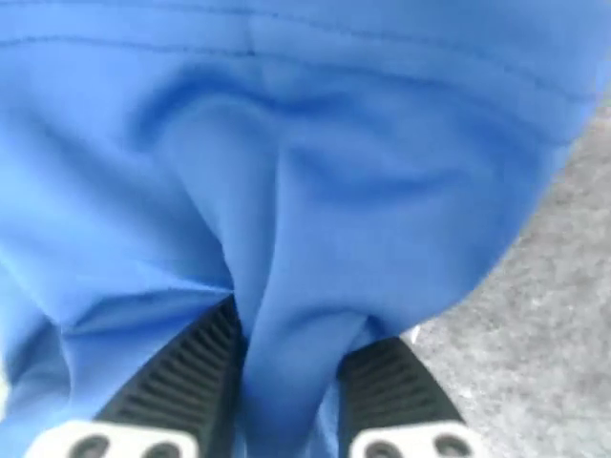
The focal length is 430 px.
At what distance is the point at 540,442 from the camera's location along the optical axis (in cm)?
13.8

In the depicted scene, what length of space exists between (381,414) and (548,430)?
0.084m

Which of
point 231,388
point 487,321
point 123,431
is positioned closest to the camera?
point 123,431

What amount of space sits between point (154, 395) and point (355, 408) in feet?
0.131

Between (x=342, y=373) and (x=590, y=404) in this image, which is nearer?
(x=342, y=373)

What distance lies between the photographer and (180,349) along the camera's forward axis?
0.321ft

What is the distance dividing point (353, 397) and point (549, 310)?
0.069 meters

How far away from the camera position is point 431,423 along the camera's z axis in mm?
79

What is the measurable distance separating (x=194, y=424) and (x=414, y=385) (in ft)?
0.148

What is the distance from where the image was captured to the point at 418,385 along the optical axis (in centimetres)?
9.2

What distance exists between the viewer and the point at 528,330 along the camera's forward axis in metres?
0.127

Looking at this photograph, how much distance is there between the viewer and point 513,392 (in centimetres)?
13.4

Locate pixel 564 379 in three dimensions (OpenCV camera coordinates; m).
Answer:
(0.075, 0.045, 0.130)

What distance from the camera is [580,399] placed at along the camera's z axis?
13.1 cm

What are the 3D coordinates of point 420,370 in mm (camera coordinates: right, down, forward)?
(23, 31, 96)

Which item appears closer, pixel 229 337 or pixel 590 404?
pixel 229 337

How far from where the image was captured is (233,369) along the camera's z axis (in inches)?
3.89

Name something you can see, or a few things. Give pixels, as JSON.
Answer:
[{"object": "blue shirt", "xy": [316, 144]}]
